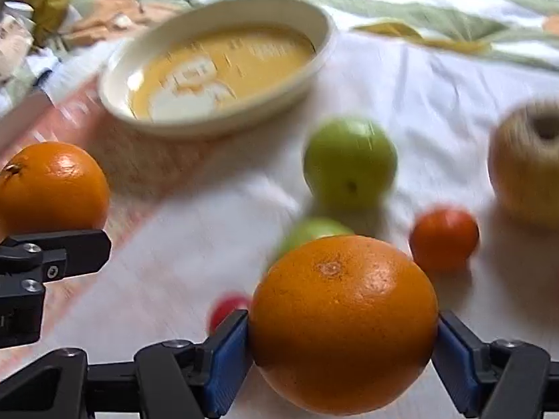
Straight-line distance, the larger orange near [345, 311] to the cloth near [200, 214]? -> ~21 centimetres
From this photo, how wide is the larger orange near [345, 311]? -> ~5 centimetres
distance from camera to the cloth near [200, 214]? -> ~31 centimetres
